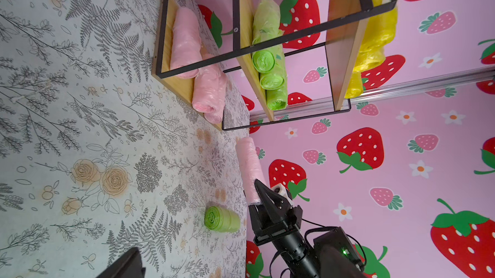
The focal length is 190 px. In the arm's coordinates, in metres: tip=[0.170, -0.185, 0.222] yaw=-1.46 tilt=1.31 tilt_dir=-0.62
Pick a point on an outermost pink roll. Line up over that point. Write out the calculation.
Outermost pink roll: pixel (185, 46)
Where the gripper would land: (20, 238)
Offset right in the picture ≈ 0.126 m
Offset up in the picture ≈ 0.313 m
Picture right, in the arm's axes = (cos(yaw), sin(yaw)) = (cos(-1.46), sin(-1.46)) = (0.111, -0.994)
Picture up, in the arm's axes = (-sin(yaw), cos(yaw)) = (0.994, 0.111)
Move = offset right × picture right + offset up × picture up = 0.126 × (0.111, -0.994) + 0.313 × (0.994, 0.111) = (0.325, -0.091) m
New position = tip + move = (0.170, -0.185) + (0.325, -0.091) = (0.495, -0.276) m
Distance to move = √(0.325² + (-0.091)²) = 0.337 m
Lined up to begin with (within 0.02 m)? 0.337 ≥ 0.02, so no
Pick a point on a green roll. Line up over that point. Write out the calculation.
Green roll: pixel (222, 220)
Where the gripper would land: (20, 238)
Offset right in the picture ≈ 0.330 m
Offset up in the picture ≈ 0.011 m
Picture right, in the arm's axes = (cos(yaw), sin(yaw)) = (cos(-1.46), sin(-1.46)) = (0.111, -0.994)
Picture up, in the arm's axes = (-sin(yaw), cos(yaw)) = (0.994, 0.111)
Move = offset right × picture right + offset up × picture up = 0.330 × (0.111, -0.994) + 0.011 × (0.994, 0.111) = (0.048, -0.327) m
New position = tip + move = (0.170, -0.185) + (0.048, -0.327) = (0.218, -0.512) m
Distance to move = √(0.048² + (-0.327)²) = 0.331 m
Lined up to begin with (within 0.02 m)? 0.331 ≥ 0.02, so no
